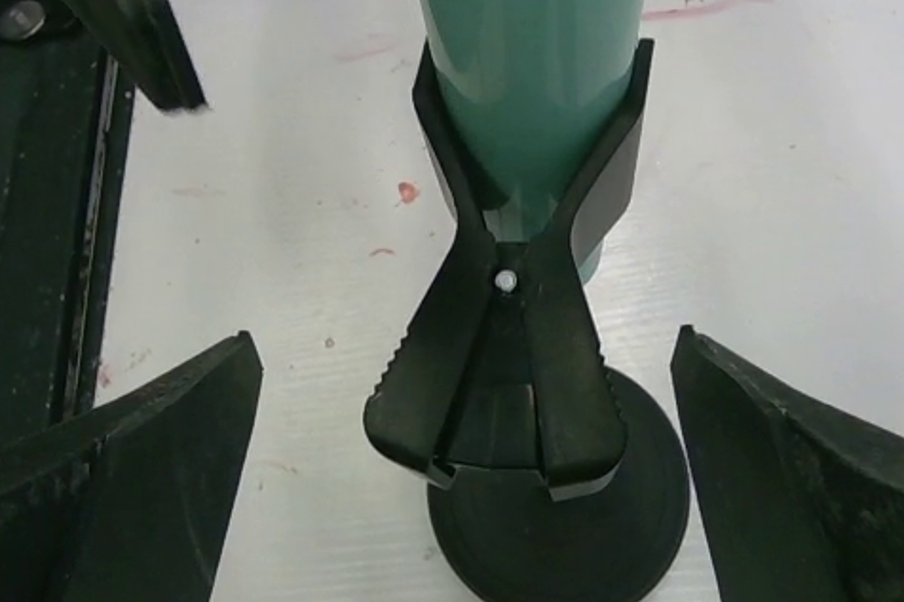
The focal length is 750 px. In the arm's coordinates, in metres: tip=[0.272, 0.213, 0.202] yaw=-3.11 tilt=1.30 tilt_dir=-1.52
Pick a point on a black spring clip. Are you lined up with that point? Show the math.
Black spring clip: at (509, 274)
Where the gripper would land if lowered vertically: (464, 355)
Offset right in the picture ~ 0.011 m
Offset up in the picture ~ 0.005 m
Picture right, in the arm's axes = (cos(yaw), sin(yaw)) = (cos(-3.11), sin(-3.11)) = (-1.000, -0.032)
Picture up, in the arm's axes = (-sin(yaw), cos(yaw)) = (0.032, -1.000)
Move = offset right * picture right + offset up * picture up = 0.011 * (-1.000, -0.032) + 0.005 * (0.032, -1.000) = (-0.011, -0.005) m
New position = tip + move = (0.272, 0.213) + (-0.011, -0.005) = (0.261, 0.208) m
Length of the move = sqrt((-0.011)**2 + (-0.005)**2) = 0.012 m
Lined up (within 0.02 m)? 0.012 < 0.02, so yes
